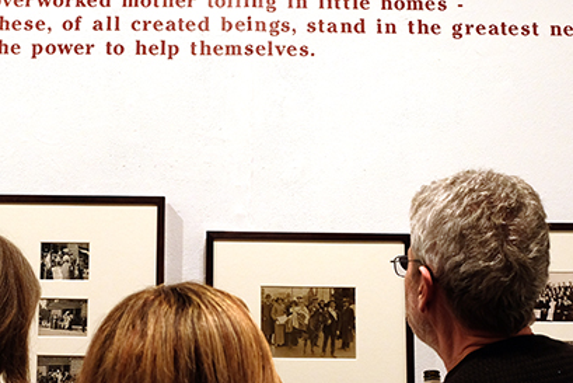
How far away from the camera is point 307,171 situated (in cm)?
224

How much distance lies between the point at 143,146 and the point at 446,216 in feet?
3.72

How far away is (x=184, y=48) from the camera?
226 centimetres

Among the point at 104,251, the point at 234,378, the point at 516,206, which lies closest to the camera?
the point at 234,378

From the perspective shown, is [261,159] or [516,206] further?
[261,159]

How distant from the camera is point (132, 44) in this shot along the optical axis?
2.25 metres

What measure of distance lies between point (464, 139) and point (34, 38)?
4.17 feet

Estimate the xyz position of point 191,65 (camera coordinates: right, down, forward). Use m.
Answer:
(-0.28, -0.36, 2.26)

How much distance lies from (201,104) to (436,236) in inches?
44.0

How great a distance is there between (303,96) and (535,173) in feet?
2.28

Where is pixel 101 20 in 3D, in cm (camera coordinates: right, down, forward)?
(-54, -50, 224)

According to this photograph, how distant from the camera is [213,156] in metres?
2.21

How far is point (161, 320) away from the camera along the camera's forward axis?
0.90 m

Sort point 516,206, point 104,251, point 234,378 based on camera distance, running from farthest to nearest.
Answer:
point 104,251
point 516,206
point 234,378

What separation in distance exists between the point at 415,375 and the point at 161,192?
33.9 inches

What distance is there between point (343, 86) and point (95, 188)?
2.53 ft

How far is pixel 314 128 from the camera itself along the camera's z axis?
7.43ft

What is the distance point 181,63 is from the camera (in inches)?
88.7

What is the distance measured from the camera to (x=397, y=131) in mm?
2299

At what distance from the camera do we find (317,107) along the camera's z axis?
2278mm

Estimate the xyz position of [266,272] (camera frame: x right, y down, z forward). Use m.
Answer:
(-0.06, 0.22, 2.13)

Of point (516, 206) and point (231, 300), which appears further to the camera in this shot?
point (516, 206)

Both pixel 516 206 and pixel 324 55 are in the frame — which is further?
pixel 324 55
